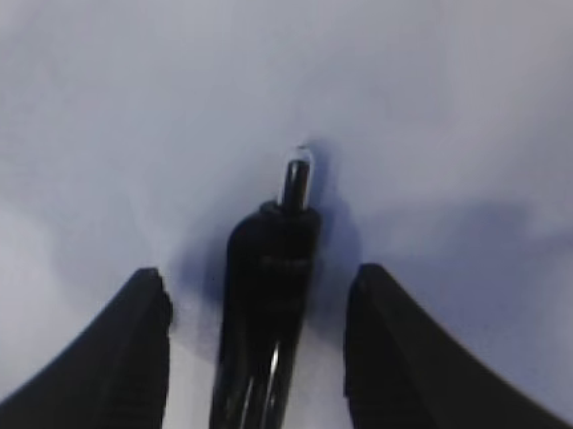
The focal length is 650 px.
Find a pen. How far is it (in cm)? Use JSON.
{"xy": [269, 352], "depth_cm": 11.6}
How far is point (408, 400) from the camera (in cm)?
8.1
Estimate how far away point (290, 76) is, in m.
0.117
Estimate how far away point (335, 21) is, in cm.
11.4
